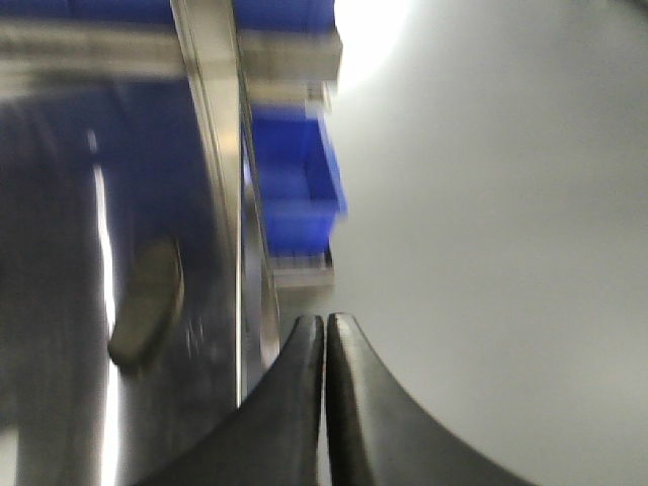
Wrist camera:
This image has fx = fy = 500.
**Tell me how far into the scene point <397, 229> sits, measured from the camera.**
5.3 feet

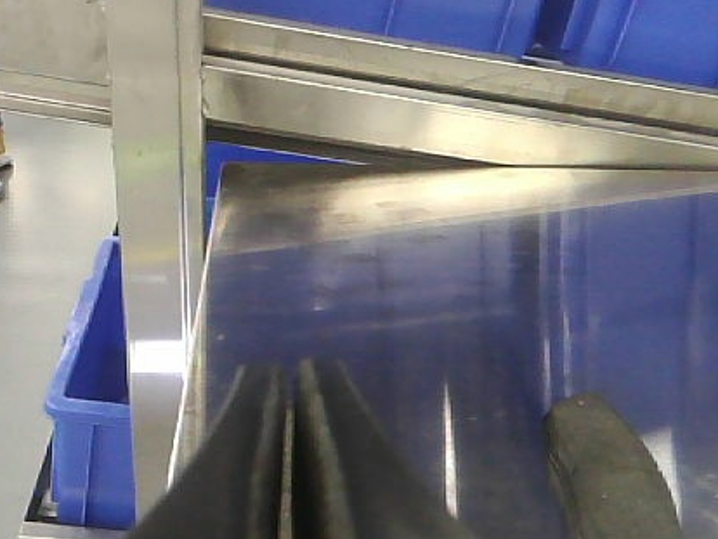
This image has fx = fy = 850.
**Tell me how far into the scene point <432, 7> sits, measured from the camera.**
2.4 feet

